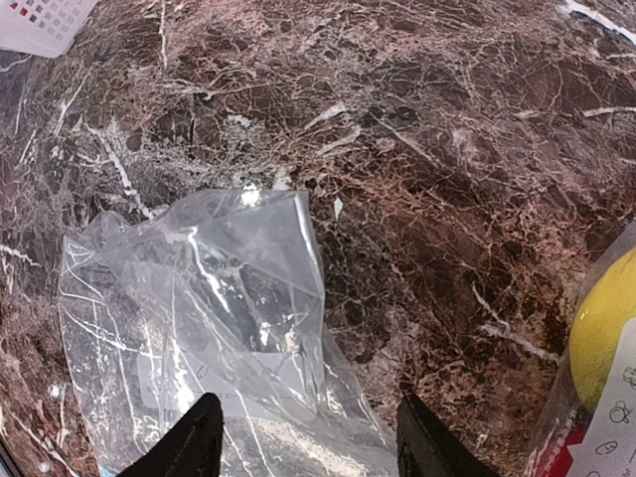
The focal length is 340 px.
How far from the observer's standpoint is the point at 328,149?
15.8 cm

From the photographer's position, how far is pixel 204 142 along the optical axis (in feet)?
0.59

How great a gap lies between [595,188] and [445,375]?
11.1 centimetres

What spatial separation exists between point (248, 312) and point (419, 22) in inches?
6.94

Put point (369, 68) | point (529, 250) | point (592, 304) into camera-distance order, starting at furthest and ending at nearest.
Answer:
1. point (369, 68)
2. point (529, 250)
3. point (592, 304)

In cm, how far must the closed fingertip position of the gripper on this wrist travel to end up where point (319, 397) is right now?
5.3

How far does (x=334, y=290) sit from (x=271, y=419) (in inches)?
2.75

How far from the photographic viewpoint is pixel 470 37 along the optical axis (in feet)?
0.47

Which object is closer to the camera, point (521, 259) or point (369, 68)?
point (521, 259)

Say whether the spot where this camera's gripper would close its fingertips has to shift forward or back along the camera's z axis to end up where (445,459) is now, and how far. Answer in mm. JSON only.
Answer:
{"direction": "back", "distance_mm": 36}

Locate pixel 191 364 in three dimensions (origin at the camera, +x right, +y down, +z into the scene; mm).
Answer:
(-61, 65, 163)

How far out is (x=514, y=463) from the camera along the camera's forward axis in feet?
0.37

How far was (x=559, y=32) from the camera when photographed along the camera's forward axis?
0.421 feet

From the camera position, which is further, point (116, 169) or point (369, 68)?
point (116, 169)

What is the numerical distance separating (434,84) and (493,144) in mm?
41

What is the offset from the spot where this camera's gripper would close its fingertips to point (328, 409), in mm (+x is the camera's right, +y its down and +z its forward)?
(9, 25, 47)

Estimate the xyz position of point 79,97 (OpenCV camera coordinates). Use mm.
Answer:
(-198, -123, 232)

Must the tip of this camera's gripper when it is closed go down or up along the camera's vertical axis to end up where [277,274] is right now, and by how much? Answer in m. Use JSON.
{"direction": "up", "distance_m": 0.036}

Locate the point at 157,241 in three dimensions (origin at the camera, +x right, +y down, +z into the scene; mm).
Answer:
(-85, 1, 179)

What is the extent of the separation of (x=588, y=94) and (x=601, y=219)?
0.07m

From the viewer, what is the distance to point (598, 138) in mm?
119

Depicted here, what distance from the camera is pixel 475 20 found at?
0.471ft

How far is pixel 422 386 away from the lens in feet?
0.43

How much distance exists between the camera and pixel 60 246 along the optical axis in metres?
0.21

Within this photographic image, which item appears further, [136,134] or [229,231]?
[136,134]

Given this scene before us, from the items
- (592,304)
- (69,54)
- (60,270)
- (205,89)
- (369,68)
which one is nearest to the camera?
(592,304)

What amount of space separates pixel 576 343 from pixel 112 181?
0.26 m
